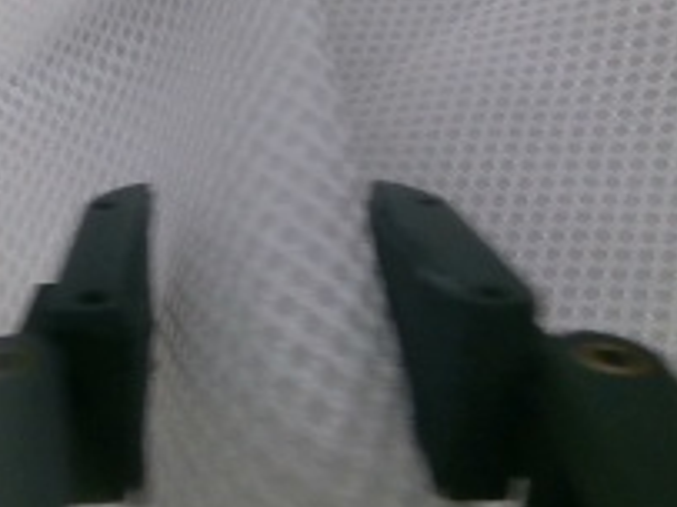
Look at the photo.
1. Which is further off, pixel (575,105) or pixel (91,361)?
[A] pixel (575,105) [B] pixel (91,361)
A
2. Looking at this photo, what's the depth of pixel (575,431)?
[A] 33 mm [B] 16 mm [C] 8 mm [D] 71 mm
D
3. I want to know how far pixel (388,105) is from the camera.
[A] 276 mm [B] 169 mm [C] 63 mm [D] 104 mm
B
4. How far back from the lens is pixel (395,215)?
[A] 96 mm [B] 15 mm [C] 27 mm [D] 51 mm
A
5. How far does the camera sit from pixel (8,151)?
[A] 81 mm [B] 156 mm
B
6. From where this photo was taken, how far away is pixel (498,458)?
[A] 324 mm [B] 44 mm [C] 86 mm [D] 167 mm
C
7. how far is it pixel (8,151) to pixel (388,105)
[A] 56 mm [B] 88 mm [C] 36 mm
B
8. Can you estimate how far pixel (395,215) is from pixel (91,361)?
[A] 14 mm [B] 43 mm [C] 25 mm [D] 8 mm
B
